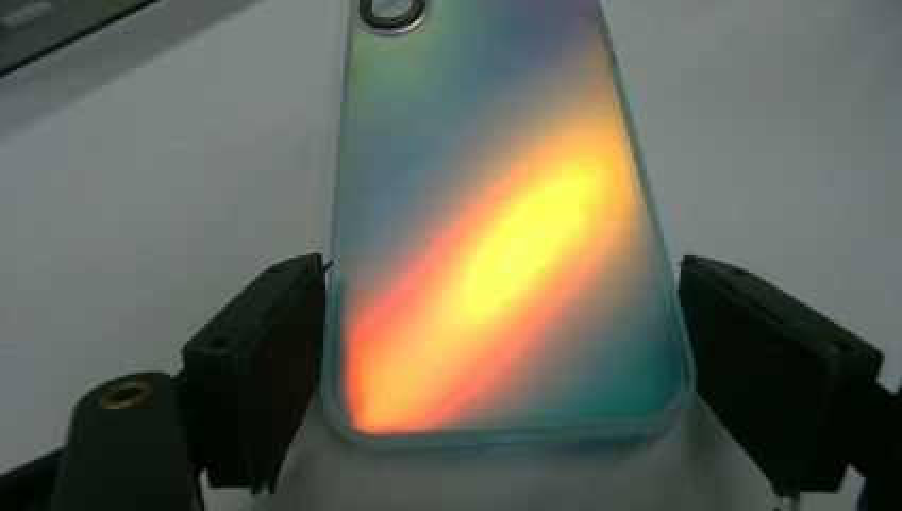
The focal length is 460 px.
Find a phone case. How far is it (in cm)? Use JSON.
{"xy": [505, 333], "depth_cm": 8.8}
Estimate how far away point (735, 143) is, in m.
0.130
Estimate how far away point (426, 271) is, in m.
0.094
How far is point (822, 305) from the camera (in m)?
0.110
